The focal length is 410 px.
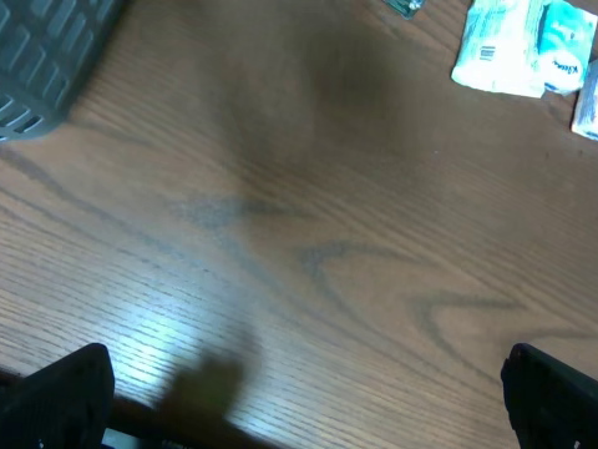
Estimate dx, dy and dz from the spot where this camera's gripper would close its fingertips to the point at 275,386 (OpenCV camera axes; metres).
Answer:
(-0.019, 0.099, 0.238)

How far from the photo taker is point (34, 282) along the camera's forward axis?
1.012 feet

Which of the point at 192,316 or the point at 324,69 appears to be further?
the point at 324,69

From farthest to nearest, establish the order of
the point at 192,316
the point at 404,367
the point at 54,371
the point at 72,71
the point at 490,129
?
the point at 490,129 → the point at 404,367 → the point at 192,316 → the point at 72,71 → the point at 54,371

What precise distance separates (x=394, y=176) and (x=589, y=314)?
0.24m

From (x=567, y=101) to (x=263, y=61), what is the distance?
0.30 m

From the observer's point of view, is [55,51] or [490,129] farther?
[490,129]

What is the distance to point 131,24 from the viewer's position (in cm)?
33.0

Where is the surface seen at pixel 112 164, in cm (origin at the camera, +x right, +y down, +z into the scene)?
(-14.8, -4.8, 32.2)

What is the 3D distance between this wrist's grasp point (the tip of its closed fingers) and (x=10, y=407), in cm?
5.6

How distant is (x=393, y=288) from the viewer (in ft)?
1.16

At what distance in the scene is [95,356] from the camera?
8.9 centimetres

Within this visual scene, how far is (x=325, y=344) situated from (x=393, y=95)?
228 mm

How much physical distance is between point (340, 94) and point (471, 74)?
11.9 centimetres

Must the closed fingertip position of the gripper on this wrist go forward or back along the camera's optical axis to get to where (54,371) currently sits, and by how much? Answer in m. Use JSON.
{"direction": "back", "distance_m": 0.018}

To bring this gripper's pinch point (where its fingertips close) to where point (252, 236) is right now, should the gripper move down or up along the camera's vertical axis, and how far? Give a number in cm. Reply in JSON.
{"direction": "up", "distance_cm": 2.4}

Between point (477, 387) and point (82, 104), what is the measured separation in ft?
1.36

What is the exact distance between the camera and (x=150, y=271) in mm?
322

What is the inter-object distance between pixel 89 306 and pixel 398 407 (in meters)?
0.27

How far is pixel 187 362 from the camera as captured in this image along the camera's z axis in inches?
12.72

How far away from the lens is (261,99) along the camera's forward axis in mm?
344

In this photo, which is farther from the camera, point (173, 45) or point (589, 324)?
point (589, 324)

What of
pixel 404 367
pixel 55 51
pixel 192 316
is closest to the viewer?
pixel 55 51

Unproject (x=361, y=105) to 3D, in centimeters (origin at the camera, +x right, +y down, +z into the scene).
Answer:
(5.6, -10.5, 35.8)

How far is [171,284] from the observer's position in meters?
0.32

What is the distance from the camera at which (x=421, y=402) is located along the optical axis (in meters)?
0.35

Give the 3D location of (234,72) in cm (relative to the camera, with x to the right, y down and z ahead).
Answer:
(-5.4, -12.8, 34.1)
